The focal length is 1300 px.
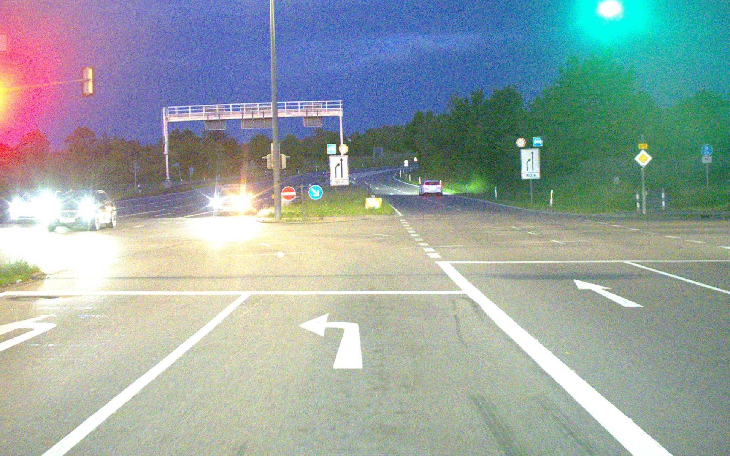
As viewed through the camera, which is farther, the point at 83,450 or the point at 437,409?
the point at 437,409

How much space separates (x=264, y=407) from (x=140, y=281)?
511 inches

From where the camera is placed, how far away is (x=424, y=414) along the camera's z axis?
9.18 meters

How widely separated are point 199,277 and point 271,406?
13.9m

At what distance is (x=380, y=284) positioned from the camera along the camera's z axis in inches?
844

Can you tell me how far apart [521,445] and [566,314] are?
853 centimetres

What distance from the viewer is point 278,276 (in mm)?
23291

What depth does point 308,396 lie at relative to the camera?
9.94 metres

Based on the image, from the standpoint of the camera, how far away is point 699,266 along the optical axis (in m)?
25.6

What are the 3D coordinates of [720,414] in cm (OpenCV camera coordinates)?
(252, 134, 917)

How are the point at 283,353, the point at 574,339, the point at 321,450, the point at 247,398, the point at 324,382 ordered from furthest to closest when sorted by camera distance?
the point at 574,339
the point at 283,353
the point at 324,382
the point at 247,398
the point at 321,450

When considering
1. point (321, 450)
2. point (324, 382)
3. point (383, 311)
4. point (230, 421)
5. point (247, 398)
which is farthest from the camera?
point (383, 311)

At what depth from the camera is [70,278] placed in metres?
23.0

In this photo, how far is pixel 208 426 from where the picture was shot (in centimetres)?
883

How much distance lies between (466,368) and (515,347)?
4.47 ft

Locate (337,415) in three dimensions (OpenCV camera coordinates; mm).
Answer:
(-176, 1336, 9131)

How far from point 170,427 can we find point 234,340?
5.07 metres

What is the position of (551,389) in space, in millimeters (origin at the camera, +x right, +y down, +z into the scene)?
(1486, 1296, 10224)

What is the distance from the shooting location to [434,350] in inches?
509

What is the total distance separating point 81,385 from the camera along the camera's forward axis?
10691 millimetres

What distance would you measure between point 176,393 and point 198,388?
0.26 meters

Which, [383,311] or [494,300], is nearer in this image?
[383,311]
